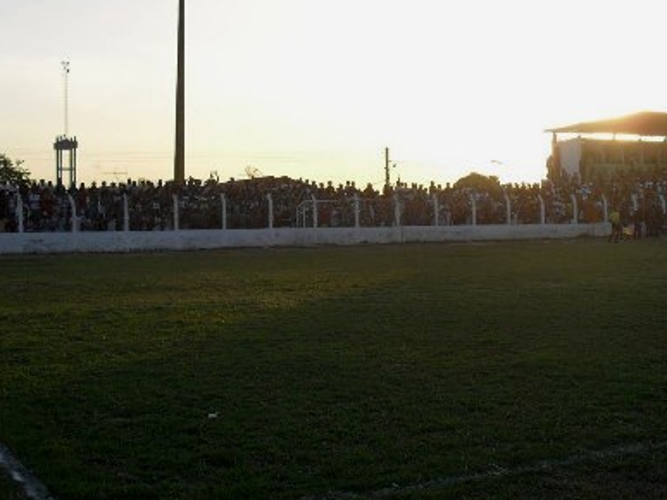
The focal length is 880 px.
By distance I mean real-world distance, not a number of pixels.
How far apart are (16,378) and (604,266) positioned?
48.8 feet

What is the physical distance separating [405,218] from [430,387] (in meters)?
25.6

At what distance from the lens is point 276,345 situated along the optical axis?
9.53 m

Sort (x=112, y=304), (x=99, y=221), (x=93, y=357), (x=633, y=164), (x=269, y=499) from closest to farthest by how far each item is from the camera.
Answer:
(x=269, y=499) → (x=93, y=357) → (x=112, y=304) → (x=99, y=221) → (x=633, y=164)

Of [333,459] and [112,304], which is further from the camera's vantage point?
[112,304]

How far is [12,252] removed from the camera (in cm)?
2571

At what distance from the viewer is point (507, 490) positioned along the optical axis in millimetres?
4813

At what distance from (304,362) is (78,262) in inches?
602

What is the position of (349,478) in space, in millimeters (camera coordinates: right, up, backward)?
(91, -1292, -5058)

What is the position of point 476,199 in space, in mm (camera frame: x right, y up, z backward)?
(5530, 1963, -33830)

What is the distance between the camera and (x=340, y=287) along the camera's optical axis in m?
15.8

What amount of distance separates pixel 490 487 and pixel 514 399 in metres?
2.06

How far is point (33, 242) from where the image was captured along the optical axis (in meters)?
26.0

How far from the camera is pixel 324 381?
25.0 feet

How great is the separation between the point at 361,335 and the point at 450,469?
16.4ft

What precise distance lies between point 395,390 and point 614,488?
2.63m

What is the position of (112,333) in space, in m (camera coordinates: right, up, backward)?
(-2.58, -0.98, -10.61)

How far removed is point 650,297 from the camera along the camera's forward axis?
44.4 ft

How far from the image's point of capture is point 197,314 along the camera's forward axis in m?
12.2

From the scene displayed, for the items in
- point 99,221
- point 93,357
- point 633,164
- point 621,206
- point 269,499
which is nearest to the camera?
point 269,499

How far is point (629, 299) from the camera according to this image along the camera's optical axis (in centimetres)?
1329

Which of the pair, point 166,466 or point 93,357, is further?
point 93,357

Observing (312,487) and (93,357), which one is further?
(93,357)
